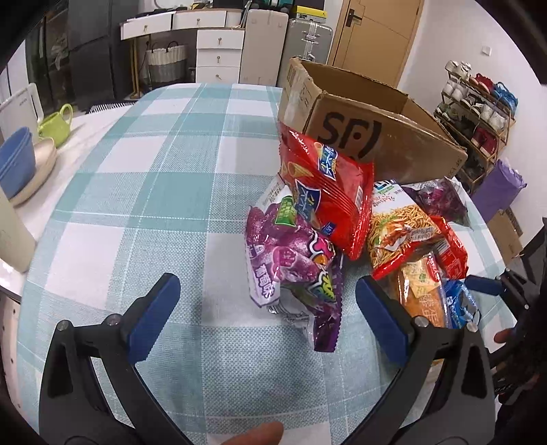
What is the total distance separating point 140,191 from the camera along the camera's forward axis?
0.736 ft

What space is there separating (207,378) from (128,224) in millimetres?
173

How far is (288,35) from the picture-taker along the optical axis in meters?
1.400

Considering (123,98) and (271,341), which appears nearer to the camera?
(271,341)

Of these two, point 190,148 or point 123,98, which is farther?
point 123,98

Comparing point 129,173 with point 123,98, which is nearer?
point 129,173

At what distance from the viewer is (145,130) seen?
1.031ft

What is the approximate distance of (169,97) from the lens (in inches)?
16.75

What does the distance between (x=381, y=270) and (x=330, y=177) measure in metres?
0.091

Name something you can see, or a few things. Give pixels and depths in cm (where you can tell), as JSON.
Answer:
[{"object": "noodle snack bag", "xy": [403, 233], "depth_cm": 16.0}, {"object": "red chip bag", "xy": [325, 192], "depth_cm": 15.9}, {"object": "green cup", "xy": [56, 127]}, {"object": "purple candy bag", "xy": [291, 267], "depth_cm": 12.2}, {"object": "beige cup", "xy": [10, 233]}, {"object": "shoe rack", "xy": [479, 113]}]

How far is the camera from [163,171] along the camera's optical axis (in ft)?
0.830

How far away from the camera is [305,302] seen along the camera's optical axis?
0.133 m

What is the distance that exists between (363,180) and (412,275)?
0.346ft

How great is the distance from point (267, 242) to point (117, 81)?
2.564 metres

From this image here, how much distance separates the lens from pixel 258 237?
0.134 metres

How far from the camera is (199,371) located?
0.122m

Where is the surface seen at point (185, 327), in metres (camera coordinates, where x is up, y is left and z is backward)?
(-0.092, 0.069, -0.144)

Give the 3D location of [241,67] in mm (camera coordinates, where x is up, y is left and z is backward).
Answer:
(1385, 267, -1624)
